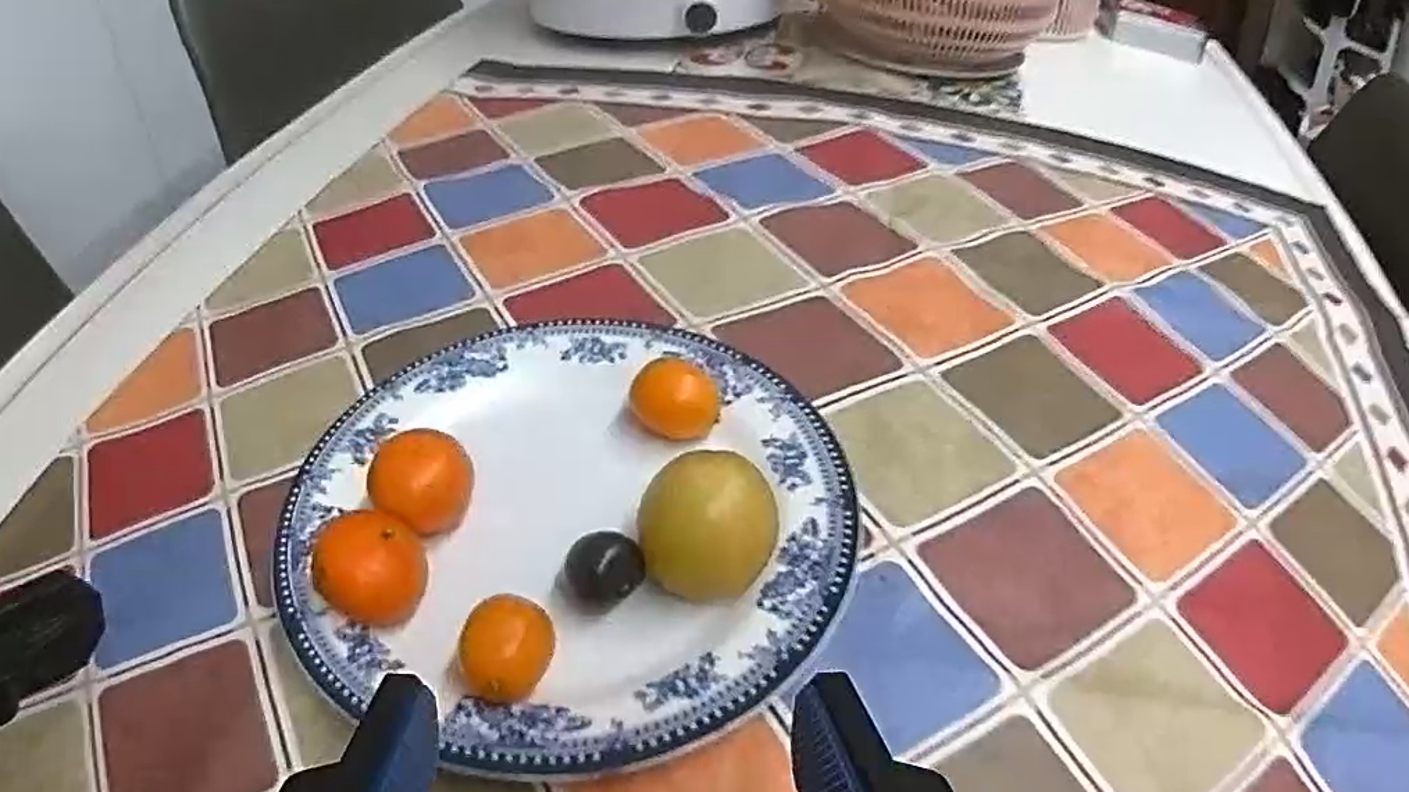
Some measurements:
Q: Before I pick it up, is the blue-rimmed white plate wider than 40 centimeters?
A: no
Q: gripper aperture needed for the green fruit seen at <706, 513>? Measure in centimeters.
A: For the green fruit seen at <706, 513>, the width is 4.5 centimeters.
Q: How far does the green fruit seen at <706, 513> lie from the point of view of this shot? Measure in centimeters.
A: The estimated depth of the green fruit seen at <706, 513> from the camera is 26.8 centimeters.
